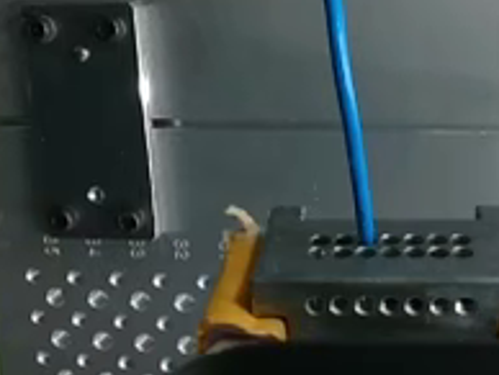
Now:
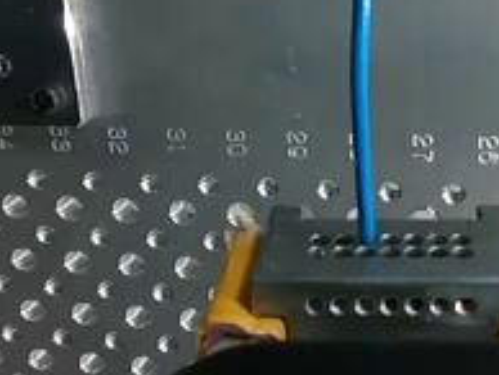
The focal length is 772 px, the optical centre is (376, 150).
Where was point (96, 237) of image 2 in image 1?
[161, 323]
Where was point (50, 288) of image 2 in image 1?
[122, 364]
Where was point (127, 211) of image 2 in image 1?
[185, 303]
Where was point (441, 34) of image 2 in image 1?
[426, 178]
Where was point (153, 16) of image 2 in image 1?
[213, 160]
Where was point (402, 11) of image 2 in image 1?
[397, 161]
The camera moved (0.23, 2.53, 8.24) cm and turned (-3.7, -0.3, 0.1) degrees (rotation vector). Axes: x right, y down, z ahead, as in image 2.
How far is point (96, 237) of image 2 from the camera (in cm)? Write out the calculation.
In image 1: (161, 323)
Lens distortion: small
Corrected for the turn = (161, 323) rotated by (3.7, 0.3, -0.1) degrees = (168, 271)
Shift in x = 168 − 96 = 72 px
Pixels from centre = 168 − 376 = -208 px
Depth = (focal length × move right − pixels from centre × move ahead) / shift = (772 × 0.23 − (-208) × 8.24) / 72 = (177.56 − (-1713.92)) / 72 = 1891.48 / 72 = 26.3 cm
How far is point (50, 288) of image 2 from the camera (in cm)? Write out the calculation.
In image 1: (122, 364)
Lens distortion: small
Corrected for the turn = (122, 364) rotated by (3.7, 0.3, -0.1) degrees = (131, 311)
Shift in x = 131 − 50 = 81 px
Pixels from centre = 131 − 376 = -245 px
Depth = (focal length × move right − pixels from centre × move ahead) / shift = (772 × 0.23 − (-245) × 8.24) / 81 = (177.56 − (-2018.8)) / 81 = 2196.36 / 81 = 27.1 cm
